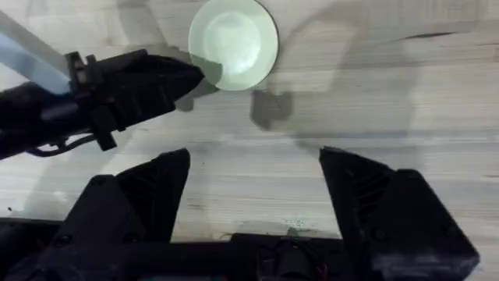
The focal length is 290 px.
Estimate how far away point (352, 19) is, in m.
0.331
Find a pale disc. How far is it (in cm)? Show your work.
Pixel: (233, 44)
Endpoints: (188, 45), (278, 45)
Span in pixels = 278 - 188 = 90 px
Physical span ≈ 11.7 cm
Depth = focal length · physical span / span in pixels = 290 · 11.7 / 90 = 37.7 cm
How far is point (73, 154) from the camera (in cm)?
45.8
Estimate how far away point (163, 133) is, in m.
0.419
